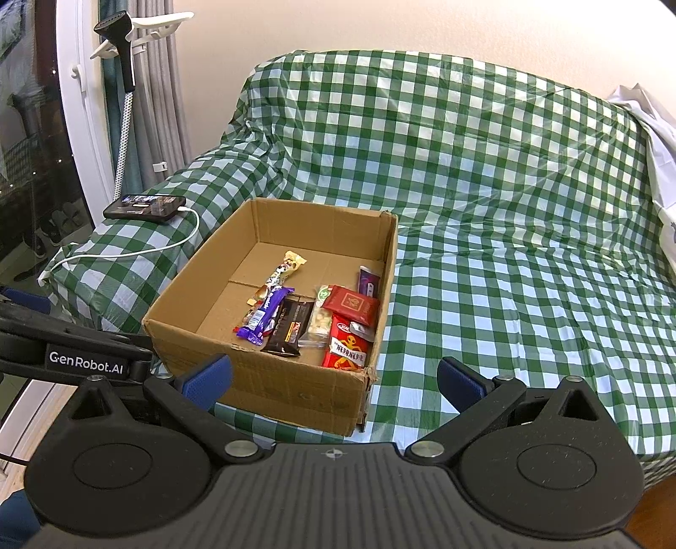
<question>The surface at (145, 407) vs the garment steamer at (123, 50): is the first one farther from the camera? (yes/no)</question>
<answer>No.</answer>
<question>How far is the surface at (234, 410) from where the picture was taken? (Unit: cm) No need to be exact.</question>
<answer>About 38 centimeters.</answer>
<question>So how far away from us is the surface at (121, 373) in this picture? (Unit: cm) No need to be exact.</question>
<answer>About 12 centimeters.</answer>
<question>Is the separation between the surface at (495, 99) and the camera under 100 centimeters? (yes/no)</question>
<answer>Yes.</answer>
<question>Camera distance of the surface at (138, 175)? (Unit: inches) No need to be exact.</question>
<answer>About 33 inches.</answer>
